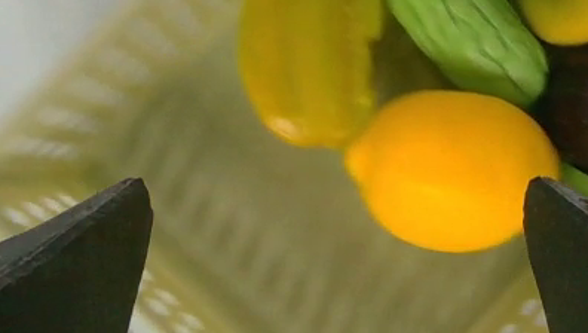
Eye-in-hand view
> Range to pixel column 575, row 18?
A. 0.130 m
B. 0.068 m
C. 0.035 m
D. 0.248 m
D.
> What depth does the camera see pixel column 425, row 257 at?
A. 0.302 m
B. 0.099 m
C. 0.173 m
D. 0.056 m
A.
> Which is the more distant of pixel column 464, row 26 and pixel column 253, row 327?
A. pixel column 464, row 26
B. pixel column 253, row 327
B.
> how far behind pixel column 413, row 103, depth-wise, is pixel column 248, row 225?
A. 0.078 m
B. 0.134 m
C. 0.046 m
C.
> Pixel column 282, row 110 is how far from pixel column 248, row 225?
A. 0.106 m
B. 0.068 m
B.
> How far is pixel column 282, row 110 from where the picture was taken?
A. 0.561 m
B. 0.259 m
B.
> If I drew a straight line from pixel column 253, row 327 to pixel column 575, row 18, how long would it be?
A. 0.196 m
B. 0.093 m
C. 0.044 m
A.
